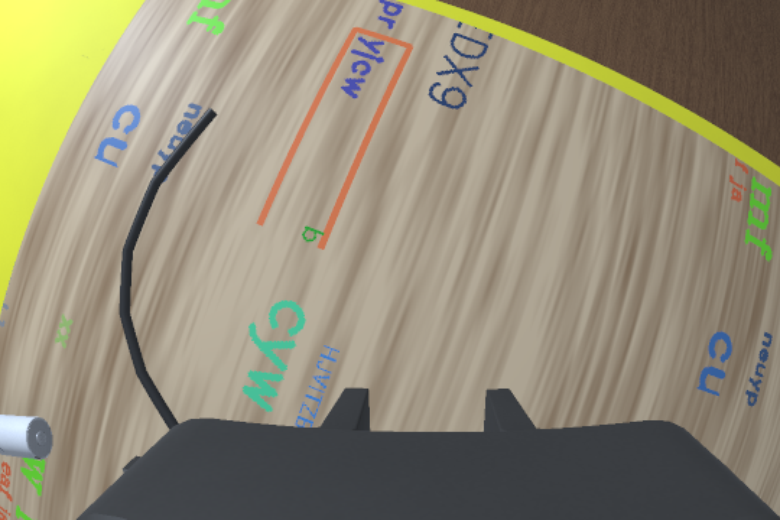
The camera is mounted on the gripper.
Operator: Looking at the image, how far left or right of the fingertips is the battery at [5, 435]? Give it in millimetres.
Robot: 174 mm to the left.
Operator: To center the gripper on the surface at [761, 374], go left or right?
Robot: Right.
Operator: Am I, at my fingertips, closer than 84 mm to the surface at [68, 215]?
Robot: No.
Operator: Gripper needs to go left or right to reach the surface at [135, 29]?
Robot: Left.
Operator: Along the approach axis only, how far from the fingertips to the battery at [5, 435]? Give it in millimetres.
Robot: 5 mm.
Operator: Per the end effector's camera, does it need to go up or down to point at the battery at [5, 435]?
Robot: Down.
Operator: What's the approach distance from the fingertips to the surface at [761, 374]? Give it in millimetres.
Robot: 57 mm.
